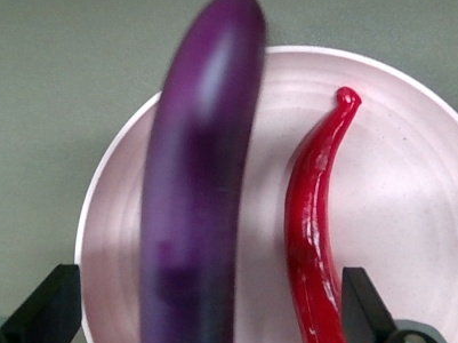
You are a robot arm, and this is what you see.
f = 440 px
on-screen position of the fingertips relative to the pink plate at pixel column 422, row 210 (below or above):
below
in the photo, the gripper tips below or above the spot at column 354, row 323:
above
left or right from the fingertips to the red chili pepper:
right
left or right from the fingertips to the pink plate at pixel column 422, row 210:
right
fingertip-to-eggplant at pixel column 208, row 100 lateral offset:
4 mm to the left
